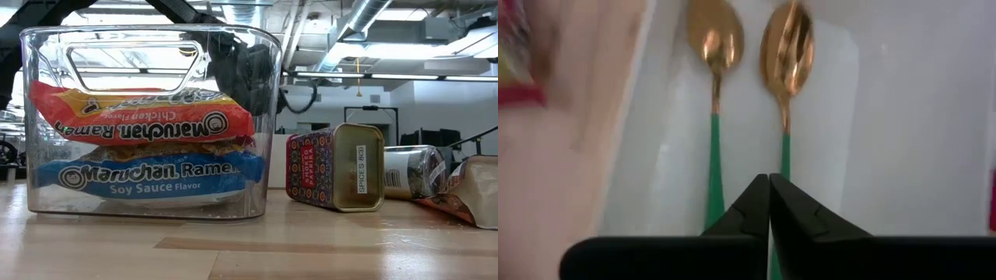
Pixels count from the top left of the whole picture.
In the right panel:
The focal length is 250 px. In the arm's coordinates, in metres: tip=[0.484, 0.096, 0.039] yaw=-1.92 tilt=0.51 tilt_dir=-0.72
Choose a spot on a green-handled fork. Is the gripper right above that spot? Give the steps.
Green-handled fork: at (786, 55)
Going straight down, the gripper lands at: (751, 182)
Error right in the picture ≈ 0.017 m
Error up in the picture ≈ 0.074 m
Picture right, in the arm's axes = (cos(yaw), sin(yaw)) = (cos(-1.92), sin(-1.92)) = (-0.342, -0.940)
Picture up, in the arm's axes = (-sin(yaw), cos(yaw)) = (0.940, -0.342)
Move = error right × picture right + error up × picture up = 0.017 × (-0.342, -0.940) + 0.074 × (0.940, -0.342) = (0.064, -0.041) m
Target = tip + move = (0.484, 0.096) + (0.064, -0.041) = (0.548, 0.055) m
Length of the move = √(0.064² + (-0.041)²) = 0.076 m
Lined up (within 0.02 m)? 0.076 ≥ 0.02, so no
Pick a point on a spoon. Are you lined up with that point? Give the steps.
Spoon: at (716, 46)
Going straight down, the gripper lands at: (751, 182)
Error right in the picture ≈ -0.023 m
Error up in the picture ≈ 0.075 m
Picture right, in the arm's axes = (cos(yaw), sin(yaw)) = (cos(-1.92), sin(-1.92)) = (-0.342, -0.940)
Picture up, in the arm's axes = (-sin(yaw), cos(yaw)) = (0.940, -0.342)
Move = error right × picture right + error up × picture up = -0.023 × (-0.342, -0.940) + 0.075 × (0.940, -0.342) = (0.078, -0.004) m
Target = tip + move = (0.484, 0.096) + (0.078, -0.004) = (0.562, 0.092) m
Length of the move = √(0.078² + (-0.004)²) = 0.078 m
Lined up (within 0.02 m)? 0.078 ≥ 0.02, so no
